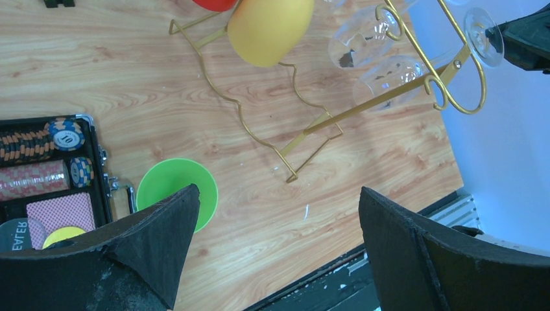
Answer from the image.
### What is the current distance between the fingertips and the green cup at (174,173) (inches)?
approximately 7.8 in

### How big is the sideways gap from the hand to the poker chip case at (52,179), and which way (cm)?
27.9 cm left

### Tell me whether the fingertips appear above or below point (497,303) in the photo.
above

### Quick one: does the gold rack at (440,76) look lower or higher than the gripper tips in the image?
higher

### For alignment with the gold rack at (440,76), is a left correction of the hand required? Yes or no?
no

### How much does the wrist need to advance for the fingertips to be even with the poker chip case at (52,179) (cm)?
approximately 11.2 cm

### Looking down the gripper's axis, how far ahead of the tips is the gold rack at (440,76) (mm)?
approximately 148 mm

